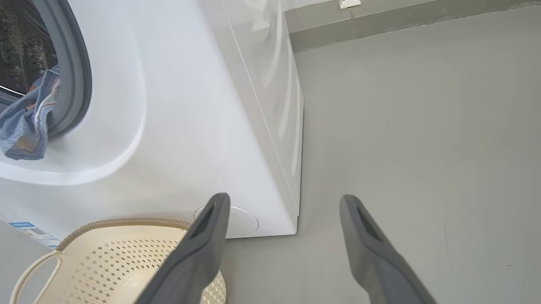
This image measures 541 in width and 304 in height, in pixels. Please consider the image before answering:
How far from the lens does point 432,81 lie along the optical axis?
25.77 inches

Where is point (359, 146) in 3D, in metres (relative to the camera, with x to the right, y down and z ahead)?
(0.184, -0.011, 0.568)

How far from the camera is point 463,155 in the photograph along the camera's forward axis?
47.0 cm

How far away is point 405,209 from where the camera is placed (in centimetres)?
43.0

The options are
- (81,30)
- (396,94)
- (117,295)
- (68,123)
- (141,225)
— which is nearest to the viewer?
(81,30)

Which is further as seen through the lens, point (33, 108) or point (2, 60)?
point (2, 60)

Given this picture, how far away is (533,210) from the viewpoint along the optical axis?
367 mm

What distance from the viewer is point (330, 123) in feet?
2.13

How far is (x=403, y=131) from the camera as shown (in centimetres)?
55.9

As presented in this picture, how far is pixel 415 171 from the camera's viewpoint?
1.568 feet

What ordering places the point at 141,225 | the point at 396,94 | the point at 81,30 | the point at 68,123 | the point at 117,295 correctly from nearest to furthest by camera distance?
the point at 81,30
the point at 68,123
the point at 141,225
the point at 117,295
the point at 396,94

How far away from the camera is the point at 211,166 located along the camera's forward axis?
346mm

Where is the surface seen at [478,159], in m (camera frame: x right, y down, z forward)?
(0.352, 0.013, 0.455)

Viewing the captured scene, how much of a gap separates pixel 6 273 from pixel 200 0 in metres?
0.79

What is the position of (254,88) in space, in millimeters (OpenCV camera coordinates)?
(-19, -74, 324)

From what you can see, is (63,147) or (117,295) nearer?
(63,147)

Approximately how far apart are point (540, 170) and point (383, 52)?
20.93 inches

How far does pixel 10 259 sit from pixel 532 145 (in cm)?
111.8

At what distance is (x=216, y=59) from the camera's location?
0.25m

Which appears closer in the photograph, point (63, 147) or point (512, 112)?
point (63, 147)

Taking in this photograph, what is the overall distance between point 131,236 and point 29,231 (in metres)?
0.28

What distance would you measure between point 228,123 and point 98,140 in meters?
0.19

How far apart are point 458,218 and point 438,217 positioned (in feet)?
0.09
